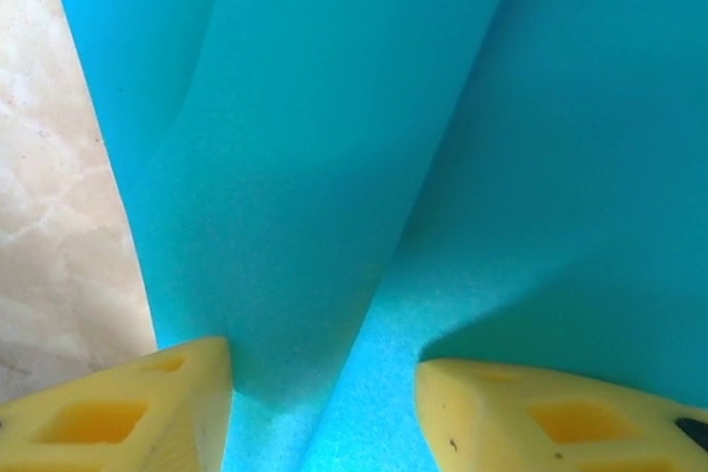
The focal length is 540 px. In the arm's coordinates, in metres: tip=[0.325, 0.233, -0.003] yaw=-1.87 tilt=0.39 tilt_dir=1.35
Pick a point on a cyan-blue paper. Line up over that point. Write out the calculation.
Cyan-blue paper: at (432, 84)
Where the gripper would land: (340, 362)
Offset right in the picture ≈ 0.013 m
Offset up in the picture ≈ 0.054 m
Picture right, in the arm's axes = (cos(yaw), sin(yaw)) = (cos(-1.87), sin(-1.87)) = (-0.295, -0.956)
Picture up, in the arm's axes = (-sin(yaw), cos(yaw)) = (0.956, -0.295)
Move = offset right × picture right + offset up × picture up = 0.013 × (-0.295, -0.956) + 0.054 × (0.956, -0.295) = (0.048, -0.028) m
Goal = tip + move = (0.325, 0.233) + (0.048, -0.028) = (0.373, 0.205) m
Distance to move = √(0.048² + (-0.028)²) = 0.056 m
Lined up before moving (within 0.02 m)? 0.056 ≥ 0.02, so no
